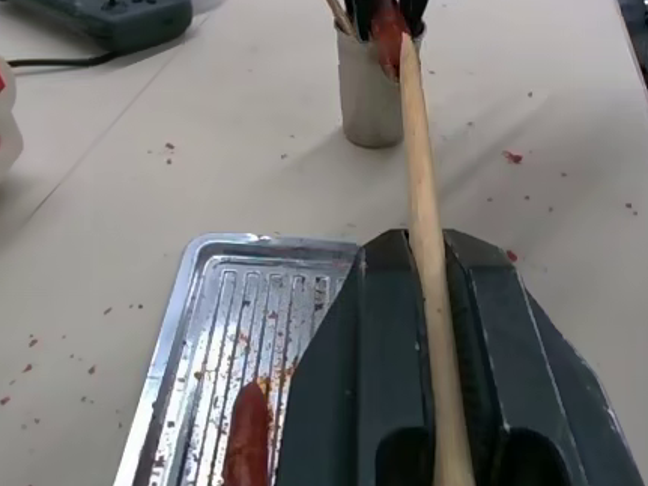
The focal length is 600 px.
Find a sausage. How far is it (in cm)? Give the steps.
Position in the image: (245, 461)
Edge pixels: (223, 476), (266, 476)
Apparent span = 266 − 223 = 43 px
Physical span ≈ 1.7 cm
Depth = focal length × physical span ÷ apparent span = 600 × 1.7 ÷ 43 = 23.7 cm
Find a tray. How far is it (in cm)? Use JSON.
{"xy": [251, 298], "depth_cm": 30.6}
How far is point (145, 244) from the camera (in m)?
0.339
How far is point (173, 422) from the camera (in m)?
0.253
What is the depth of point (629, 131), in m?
0.454
